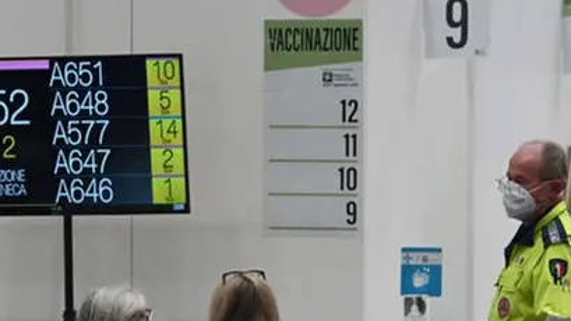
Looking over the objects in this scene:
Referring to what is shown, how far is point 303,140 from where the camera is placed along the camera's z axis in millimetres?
12801

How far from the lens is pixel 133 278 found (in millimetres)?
13405

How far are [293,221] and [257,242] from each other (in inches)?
11.0

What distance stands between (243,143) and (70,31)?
0.82 metres

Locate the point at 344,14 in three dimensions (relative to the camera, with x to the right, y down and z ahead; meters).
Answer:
(0.21, -0.53, 12.75)

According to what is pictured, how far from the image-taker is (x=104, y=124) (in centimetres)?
1178

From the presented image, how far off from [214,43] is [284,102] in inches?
17.3

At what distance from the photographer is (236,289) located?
936 cm

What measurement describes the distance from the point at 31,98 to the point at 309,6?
4.56 feet

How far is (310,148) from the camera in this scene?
503 inches

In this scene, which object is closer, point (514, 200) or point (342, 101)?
point (514, 200)

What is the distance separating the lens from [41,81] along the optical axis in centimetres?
1182

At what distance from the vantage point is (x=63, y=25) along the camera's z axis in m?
13.3

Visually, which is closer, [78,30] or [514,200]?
[514,200]

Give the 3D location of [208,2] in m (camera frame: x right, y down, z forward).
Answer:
(-0.28, -0.59, 13.09)

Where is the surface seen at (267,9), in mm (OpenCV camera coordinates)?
(-66, -554, 12933)

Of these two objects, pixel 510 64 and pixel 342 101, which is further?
pixel 510 64

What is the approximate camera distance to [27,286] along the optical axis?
44.2 feet

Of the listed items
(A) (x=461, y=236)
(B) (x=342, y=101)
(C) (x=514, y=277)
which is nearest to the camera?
(C) (x=514, y=277)

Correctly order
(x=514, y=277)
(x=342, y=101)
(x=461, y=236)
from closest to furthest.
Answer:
1. (x=514, y=277)
2. (x=342, y=101)
3. (x=461, y=236)

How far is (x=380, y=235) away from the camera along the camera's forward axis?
45.0 ft

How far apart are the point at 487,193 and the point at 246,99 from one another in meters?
2.80

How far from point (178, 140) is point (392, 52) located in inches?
91.1
